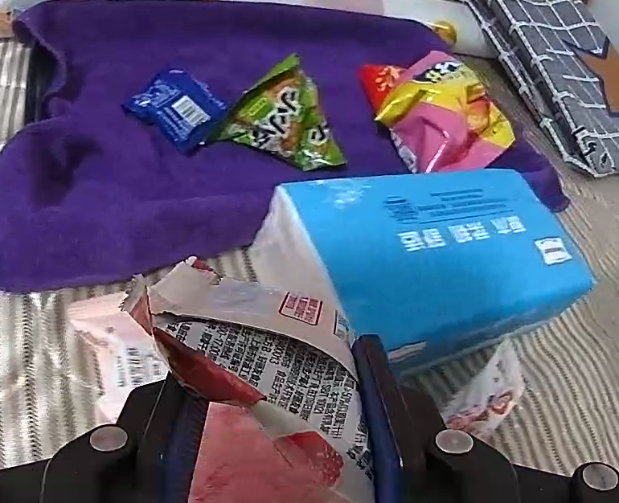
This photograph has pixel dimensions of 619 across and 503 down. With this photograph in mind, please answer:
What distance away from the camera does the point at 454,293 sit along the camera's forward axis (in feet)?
0.637

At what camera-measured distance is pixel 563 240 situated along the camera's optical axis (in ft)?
0.792

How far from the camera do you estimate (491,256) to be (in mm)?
213

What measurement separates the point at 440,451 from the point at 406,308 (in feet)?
0.358

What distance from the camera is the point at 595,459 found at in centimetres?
22.9

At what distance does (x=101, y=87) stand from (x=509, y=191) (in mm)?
254

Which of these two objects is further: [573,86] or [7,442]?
[573,86]

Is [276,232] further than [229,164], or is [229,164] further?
[229,164]

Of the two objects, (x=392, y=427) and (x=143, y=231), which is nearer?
(x=392, y=427)

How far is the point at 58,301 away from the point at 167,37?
0.223 metres

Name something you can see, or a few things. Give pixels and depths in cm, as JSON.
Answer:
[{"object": "green triangular packet", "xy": [288, 124], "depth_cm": 26.7}, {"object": "purple towel", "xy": [111, 172], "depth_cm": 24.6}, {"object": "blue tissue pack", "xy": [432, 252], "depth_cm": 20.1}, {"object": "blue packet", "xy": [175, 108], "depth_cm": 27.2}]

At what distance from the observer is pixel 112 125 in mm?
264

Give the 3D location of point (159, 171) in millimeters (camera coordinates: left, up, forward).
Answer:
(81, 43, 257)

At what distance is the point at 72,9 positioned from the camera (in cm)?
28.8

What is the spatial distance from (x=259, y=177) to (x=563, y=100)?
31.2 cm

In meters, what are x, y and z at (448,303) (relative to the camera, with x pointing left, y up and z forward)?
(-0.055, -0.021, 0.190)

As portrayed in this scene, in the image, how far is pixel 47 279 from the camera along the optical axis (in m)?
0.198

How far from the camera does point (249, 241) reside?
24.0 centimetres
